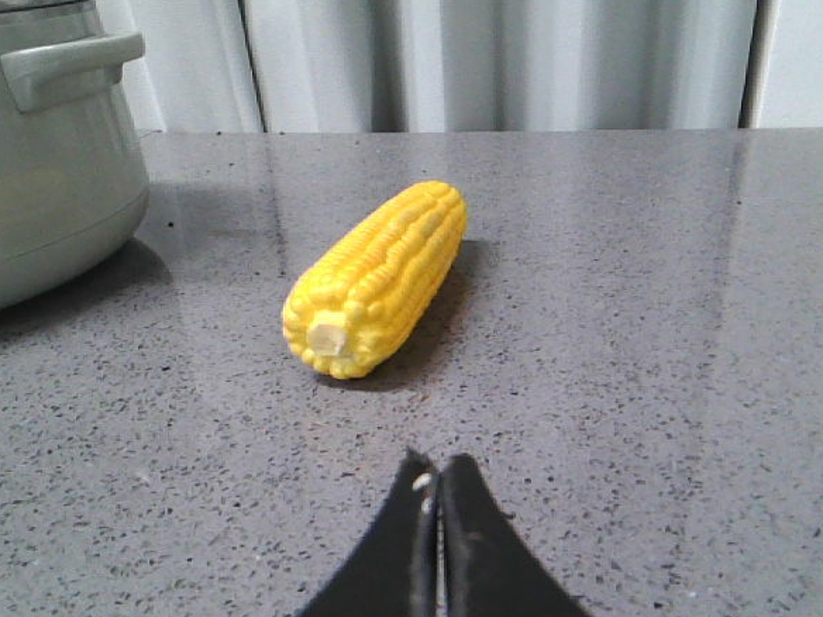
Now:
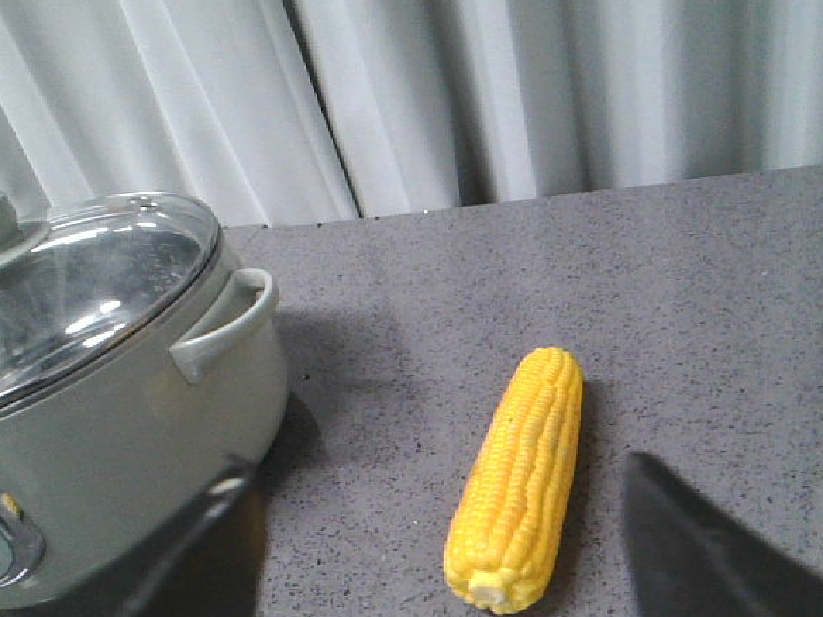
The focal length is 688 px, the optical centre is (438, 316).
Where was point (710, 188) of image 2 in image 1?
[615, 136]
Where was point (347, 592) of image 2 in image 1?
[167, 368]
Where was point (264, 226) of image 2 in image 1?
[158, 130]
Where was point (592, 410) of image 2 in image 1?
[474, 257]
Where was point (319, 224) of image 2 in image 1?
[218, 133]
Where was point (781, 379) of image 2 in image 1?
[664, 246]
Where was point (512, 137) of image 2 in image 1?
[431, 67]
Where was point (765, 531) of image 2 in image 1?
[635, 337]
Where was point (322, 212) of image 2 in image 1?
[225, 126]
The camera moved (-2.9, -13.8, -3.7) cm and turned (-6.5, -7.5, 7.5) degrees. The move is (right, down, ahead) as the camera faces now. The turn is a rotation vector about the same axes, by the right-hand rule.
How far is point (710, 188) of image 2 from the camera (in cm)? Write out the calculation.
Same point in image 1: (615, 136)
Lens distortion: small
Without the rotation = (615, 136) rotated by (6.5, 7.5, -7.5) degrees = (691, 10)
Shift in y = 10 - 188 = -178 px
Pixels from centre = 10 - 316 = -306 px
Depth = (focal length * move down - pixels from centre * move ahead) / shift = (688 * (-13.8) - (-306) * (-3.7)) / (-178) = (-9494.4 - 1132.2) / (-178) = -10626.6 / (-178) = 59.7 cm
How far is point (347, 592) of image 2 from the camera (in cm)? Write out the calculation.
Same point in image 1: (167, 368)
Lens distortion: small
Without the rotation = (167, 368) rotated by (6.5, 7.5, -7.5) degrees = (271, 317)
Shift in y = 317 - 592 = -275 px
Pixels from centre = 317 - 316 = 1 px
Depth = (focal length * move down - pixels from centre * move ahead) / shift = (688 * (-13.8) - 1 * (-3.7)) / (-275) = (-9494.4 - (-3.7)) / (-275) = -9490.7 / (-275) = 34.5 cm
